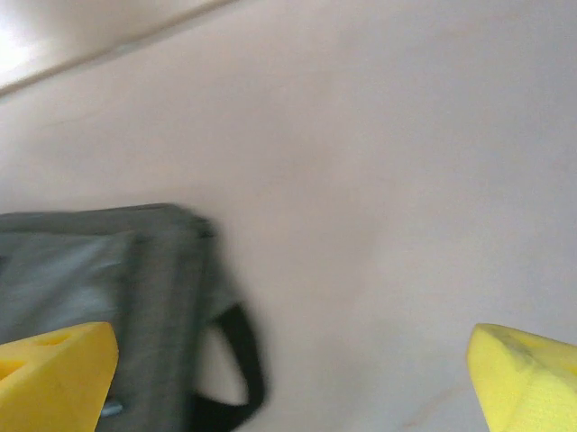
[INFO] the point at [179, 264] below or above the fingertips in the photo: above
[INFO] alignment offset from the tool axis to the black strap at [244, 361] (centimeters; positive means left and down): (3.3, 13.7)
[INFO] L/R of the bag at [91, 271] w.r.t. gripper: left
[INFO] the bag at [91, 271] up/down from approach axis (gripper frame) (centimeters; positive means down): 8.0
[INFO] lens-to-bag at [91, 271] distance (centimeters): 25.7
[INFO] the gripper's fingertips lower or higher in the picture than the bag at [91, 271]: lower
